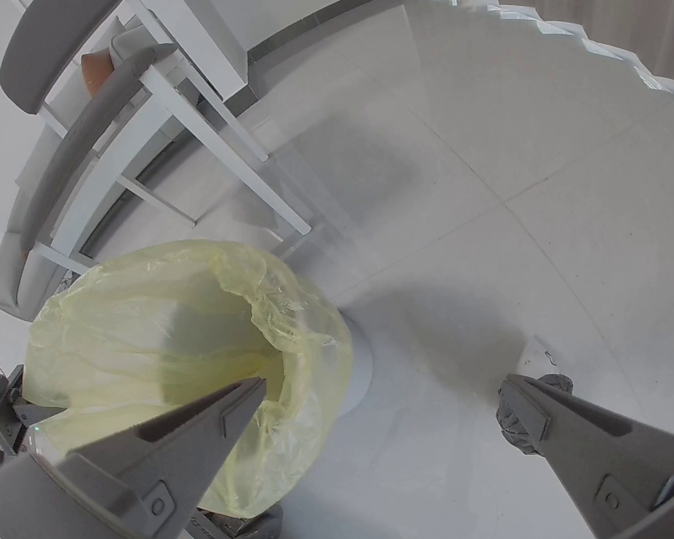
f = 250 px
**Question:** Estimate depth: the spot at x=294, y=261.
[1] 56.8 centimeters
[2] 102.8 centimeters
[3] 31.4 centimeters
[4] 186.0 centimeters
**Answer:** [1]

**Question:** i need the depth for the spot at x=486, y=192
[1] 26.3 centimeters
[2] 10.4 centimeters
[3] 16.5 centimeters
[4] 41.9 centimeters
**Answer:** [4]

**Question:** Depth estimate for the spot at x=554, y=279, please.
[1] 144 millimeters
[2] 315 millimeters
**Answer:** [2]

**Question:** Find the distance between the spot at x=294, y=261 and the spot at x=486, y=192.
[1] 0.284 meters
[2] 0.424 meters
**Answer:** [2]

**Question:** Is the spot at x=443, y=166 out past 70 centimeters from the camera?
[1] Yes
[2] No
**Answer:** [2]

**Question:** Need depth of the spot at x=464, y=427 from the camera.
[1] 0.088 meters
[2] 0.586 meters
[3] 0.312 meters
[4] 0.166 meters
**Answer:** [3]

